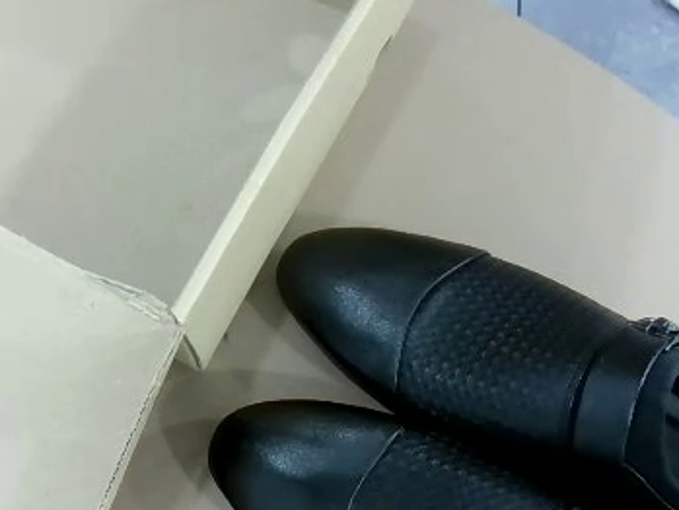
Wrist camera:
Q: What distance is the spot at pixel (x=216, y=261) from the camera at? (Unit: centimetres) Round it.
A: About 22 centimetres
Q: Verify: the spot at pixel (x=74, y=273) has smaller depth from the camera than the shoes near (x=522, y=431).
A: Yes
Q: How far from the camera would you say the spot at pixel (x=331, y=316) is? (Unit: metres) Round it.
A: About 0.30 metres
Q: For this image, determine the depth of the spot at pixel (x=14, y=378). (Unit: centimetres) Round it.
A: About 22 centimetres
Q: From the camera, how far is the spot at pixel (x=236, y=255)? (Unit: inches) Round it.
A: About 10 inches
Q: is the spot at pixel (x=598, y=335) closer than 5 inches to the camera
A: No
